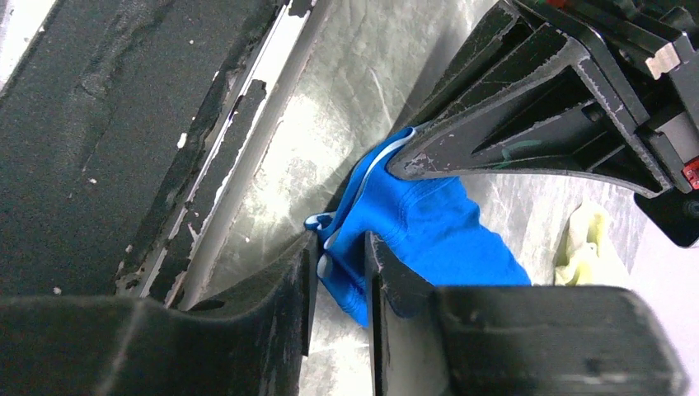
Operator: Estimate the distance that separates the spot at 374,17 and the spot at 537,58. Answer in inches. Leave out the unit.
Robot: 2.8
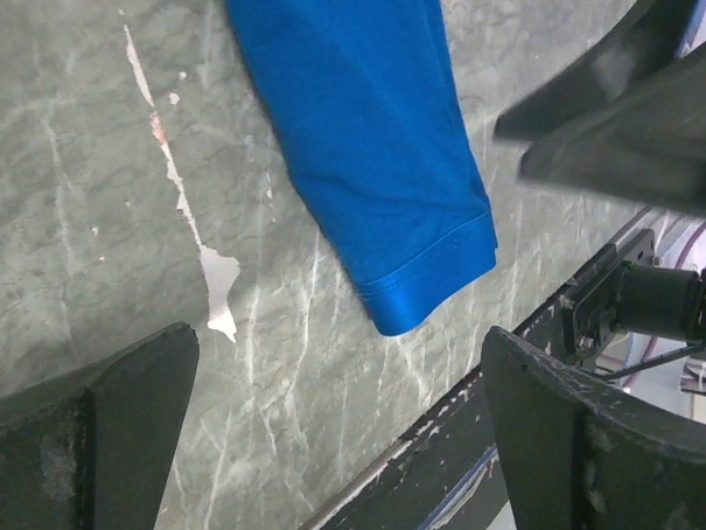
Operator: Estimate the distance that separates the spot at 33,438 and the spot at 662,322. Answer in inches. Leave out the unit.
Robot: 18.5
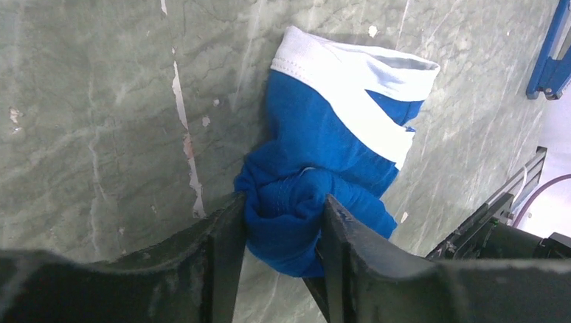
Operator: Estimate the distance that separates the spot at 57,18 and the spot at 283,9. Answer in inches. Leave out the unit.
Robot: 3.3
